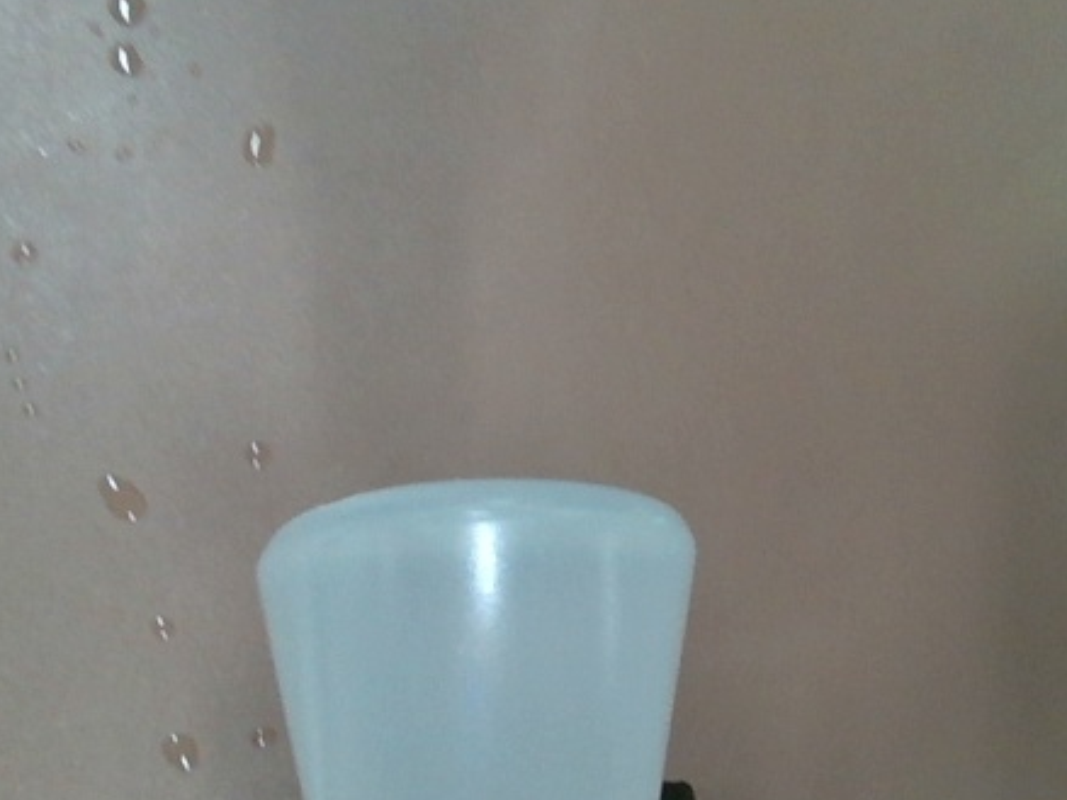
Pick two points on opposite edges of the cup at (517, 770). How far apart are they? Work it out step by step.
Real span ≈ 5.2 cm
Opposite edges: (300, 770), (662, 770)
Span in the image = 662 − 300 = 362 px
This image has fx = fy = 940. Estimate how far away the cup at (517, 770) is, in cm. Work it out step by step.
Depth = focal length × real span / span in the image = 940 × 5.2 / 362 = 13.5 cm
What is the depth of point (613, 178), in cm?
37.5
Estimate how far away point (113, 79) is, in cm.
31.4
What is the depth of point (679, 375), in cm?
39.4
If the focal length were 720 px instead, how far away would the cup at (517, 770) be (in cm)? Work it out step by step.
Depth = focal length × real span / span in the image = 720 × 5.2 / 362 = 10.3 cm
